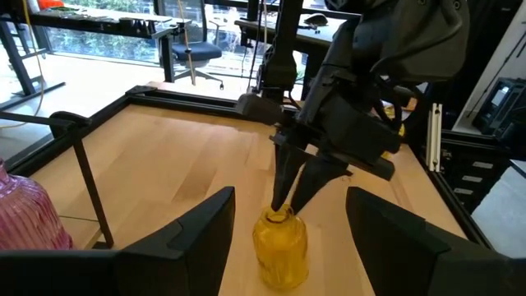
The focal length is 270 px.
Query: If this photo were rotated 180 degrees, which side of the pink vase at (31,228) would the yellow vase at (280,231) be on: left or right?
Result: left
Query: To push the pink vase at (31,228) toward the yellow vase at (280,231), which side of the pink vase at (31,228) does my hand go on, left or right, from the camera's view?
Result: left
